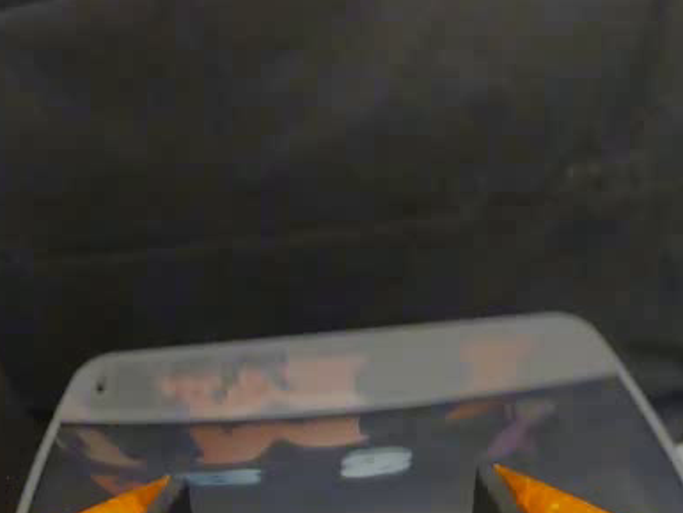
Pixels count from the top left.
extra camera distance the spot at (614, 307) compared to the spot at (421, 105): 22.1 centimetres.
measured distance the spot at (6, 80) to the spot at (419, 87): 50.1 centimetres.
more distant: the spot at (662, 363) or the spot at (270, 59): The spot at (662, 363).
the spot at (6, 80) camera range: 59.2 centimetres.
